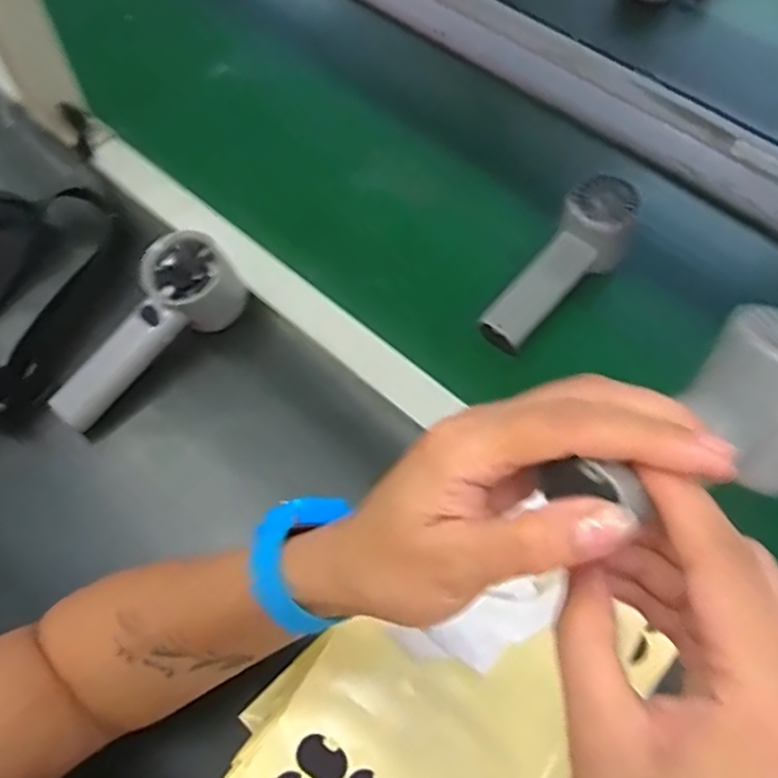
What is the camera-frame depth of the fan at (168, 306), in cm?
49.6
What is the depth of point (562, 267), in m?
0.51
